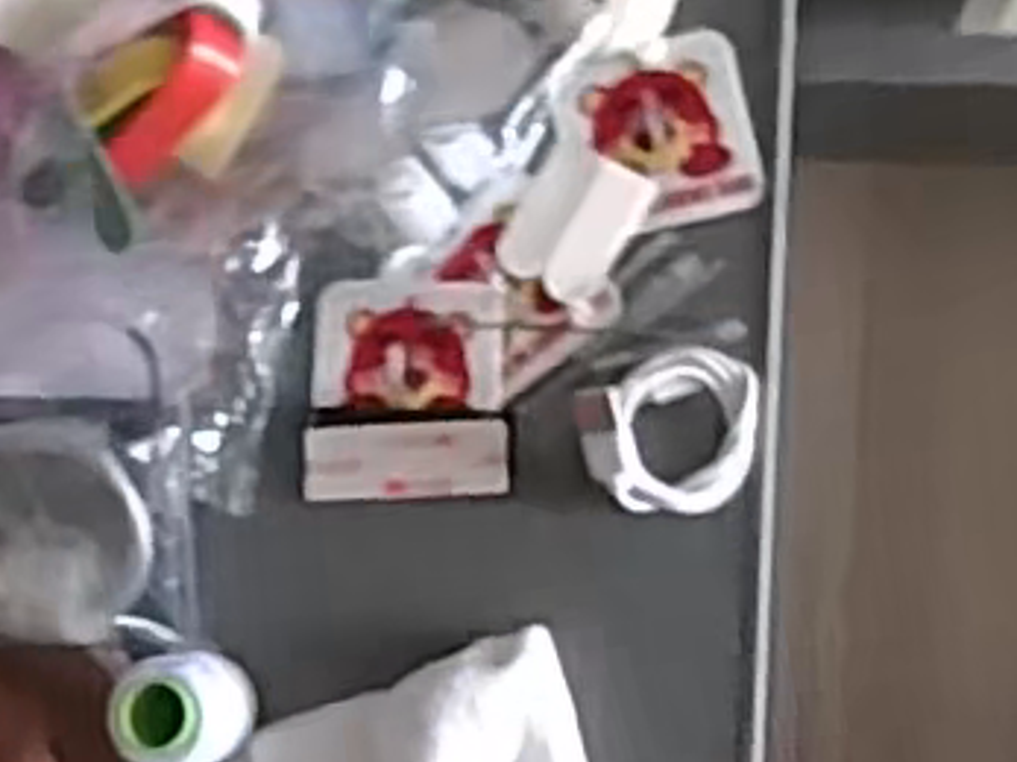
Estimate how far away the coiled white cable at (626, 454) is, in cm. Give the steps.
Opposite edges: (576, 426), (762, 426)
Actual span ≈ 5.4 cm
Span in the image = 762 - 576 = 186 px
Focal length ≈ 1690 px
Distance from the camera = focal length * actual span / span in the image = 1690 * 5.4 / 186 = 49.1 cm
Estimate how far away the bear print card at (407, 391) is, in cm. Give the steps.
Opposite edges: (410, 274), (410, 505)
Actual span ≈ 6.9 cm
Span in the image = 505 - 274 = 231 px
Distance from the camera = focal length * actual span / span in the image = 1690 * 6.9 / 231 = 50.5 cm
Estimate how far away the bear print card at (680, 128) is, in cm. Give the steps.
Opposite edges: (674, 34), (718, 218)
Actual span ≈ 5.7 cm
Span in the image = sqrt((718 - 674)^2 + (218 - 34)^2) = 189 px
Distance from the camera = focal length * actual span / span in the image = 1690 * 5.7 / 189 = 51.0 cm
